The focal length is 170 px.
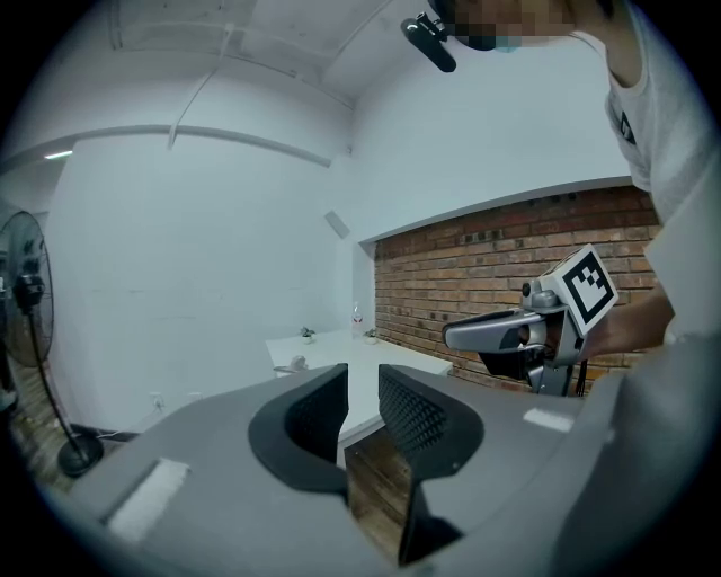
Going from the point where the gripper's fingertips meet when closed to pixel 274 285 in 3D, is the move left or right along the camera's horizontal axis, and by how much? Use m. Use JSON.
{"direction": "left", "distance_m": 0.559}

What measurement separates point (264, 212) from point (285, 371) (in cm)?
94.6

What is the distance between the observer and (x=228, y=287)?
83.6 centimetres

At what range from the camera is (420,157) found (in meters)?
0.77

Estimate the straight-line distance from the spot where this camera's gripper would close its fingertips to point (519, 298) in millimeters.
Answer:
781

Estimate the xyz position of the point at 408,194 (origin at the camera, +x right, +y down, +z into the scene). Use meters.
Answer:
(0.256, -0.499, 0.854)

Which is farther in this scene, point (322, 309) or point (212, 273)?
point (322, 309)

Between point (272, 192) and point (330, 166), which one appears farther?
point (330, 166)

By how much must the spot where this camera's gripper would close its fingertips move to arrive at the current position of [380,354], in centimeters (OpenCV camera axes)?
(7.8, 27.1, 64.8)

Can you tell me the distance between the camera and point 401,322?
1072 millimetres

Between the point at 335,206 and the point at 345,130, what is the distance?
0.93 m

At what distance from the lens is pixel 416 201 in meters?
0.82

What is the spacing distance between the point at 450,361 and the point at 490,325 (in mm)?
820

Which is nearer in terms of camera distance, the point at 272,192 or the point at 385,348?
the point at 385,348

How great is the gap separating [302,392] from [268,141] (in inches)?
58.26

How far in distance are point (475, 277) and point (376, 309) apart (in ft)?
2.39

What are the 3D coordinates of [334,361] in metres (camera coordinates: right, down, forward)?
(-0.119, 0.327, 0.689)

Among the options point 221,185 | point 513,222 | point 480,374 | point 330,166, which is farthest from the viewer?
point 330,166

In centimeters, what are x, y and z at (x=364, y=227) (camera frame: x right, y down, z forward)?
(1.8, -40.4, 114.8)

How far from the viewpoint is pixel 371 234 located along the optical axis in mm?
1095

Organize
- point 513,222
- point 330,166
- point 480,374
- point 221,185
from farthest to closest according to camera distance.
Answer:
point 330,166, point 221,185, point 480,374, point 513,222

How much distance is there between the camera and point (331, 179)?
1.23m

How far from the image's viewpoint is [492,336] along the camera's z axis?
14.1 cm

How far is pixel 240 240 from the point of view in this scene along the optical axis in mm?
876

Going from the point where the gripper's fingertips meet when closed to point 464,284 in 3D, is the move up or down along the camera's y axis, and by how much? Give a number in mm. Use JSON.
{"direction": "up", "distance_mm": 56}

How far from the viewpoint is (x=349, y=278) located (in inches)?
47.40

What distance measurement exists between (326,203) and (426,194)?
77.5 cm
